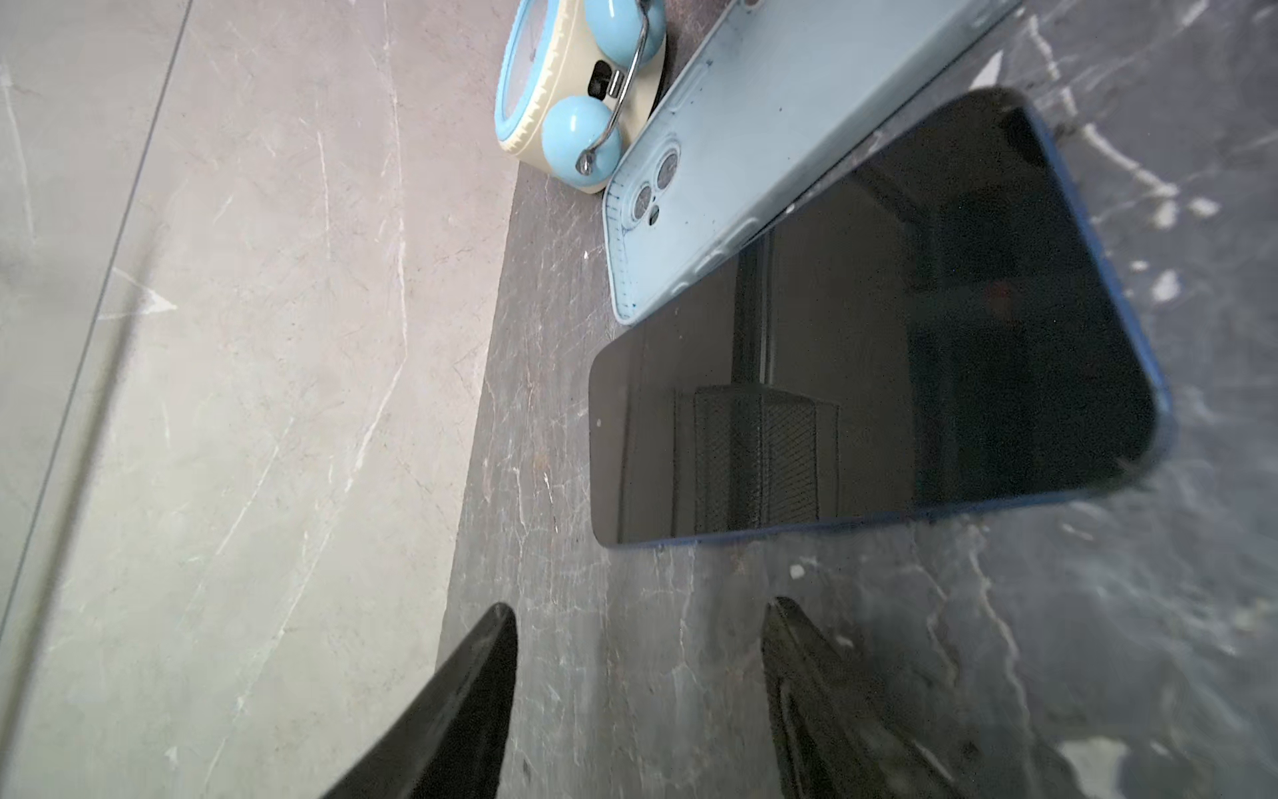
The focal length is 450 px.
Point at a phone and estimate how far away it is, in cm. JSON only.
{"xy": [907, 364], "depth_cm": 9.2}
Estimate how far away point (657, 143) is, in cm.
19.7
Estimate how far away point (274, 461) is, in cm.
31.0
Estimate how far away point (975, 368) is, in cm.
8.2
